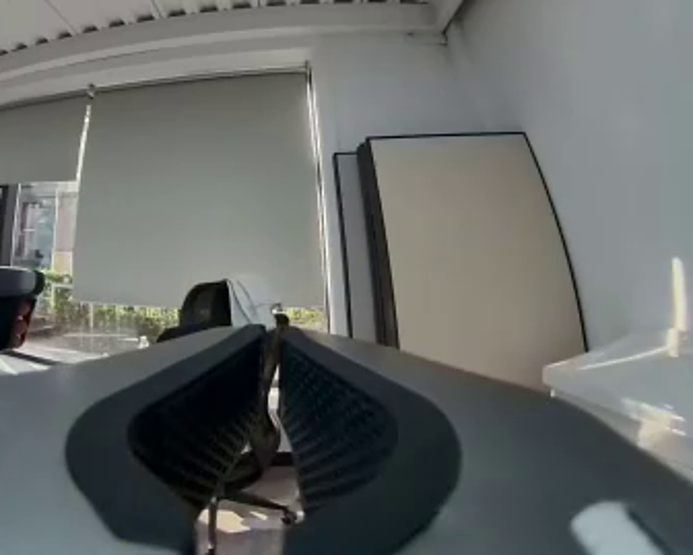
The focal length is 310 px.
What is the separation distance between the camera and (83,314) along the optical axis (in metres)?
1.916

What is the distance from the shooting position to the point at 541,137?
148.8cm

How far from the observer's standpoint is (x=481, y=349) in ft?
4.562

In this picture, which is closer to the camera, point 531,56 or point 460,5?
point 531,56

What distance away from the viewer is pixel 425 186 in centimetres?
145.2

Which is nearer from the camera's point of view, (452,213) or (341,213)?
(452,213)

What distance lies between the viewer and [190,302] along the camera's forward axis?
1084mm

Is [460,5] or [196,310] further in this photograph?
[460,5]

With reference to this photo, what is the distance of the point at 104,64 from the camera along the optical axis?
4.846 feet

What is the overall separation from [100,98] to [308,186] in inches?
73.32

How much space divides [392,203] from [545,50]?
1.148 m

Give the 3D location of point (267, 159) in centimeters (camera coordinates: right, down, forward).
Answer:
(-52.3, -77.6, 193.6)

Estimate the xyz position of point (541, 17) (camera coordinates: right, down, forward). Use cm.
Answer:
(110.5, -120.5, 116.8)

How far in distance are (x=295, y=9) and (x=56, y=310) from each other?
117.27 inches

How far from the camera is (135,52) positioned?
4.936 ft

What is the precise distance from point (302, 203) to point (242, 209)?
401 millimetres

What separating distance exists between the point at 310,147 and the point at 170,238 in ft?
3.771

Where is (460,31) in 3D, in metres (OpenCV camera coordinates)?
(0.934, -1.664, 1.784)

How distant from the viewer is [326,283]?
2.004 m

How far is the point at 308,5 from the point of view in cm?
161.5

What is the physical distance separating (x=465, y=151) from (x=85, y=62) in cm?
277.0
